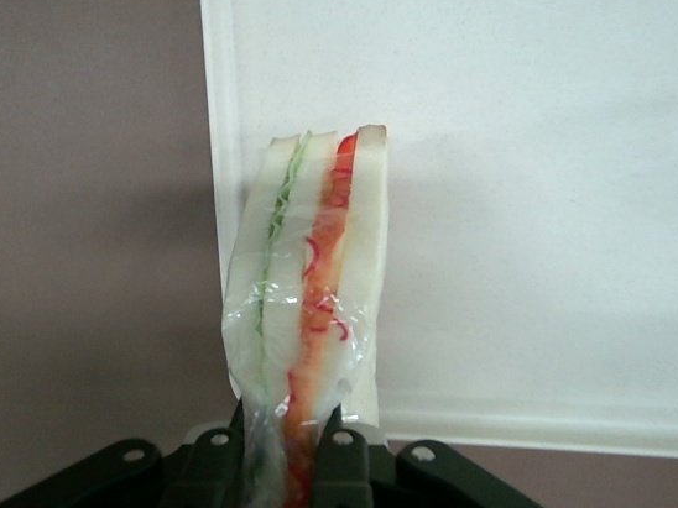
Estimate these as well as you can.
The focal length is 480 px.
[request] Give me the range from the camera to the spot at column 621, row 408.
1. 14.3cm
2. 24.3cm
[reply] 2.
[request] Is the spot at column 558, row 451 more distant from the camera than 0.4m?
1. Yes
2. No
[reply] 2.
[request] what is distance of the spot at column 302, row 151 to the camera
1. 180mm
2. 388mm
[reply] 1.
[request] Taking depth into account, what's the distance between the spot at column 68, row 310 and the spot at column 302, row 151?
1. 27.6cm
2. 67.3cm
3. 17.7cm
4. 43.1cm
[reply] 3.
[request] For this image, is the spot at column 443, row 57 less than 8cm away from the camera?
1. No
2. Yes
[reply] 1.
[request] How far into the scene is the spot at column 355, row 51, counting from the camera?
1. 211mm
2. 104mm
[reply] 1.
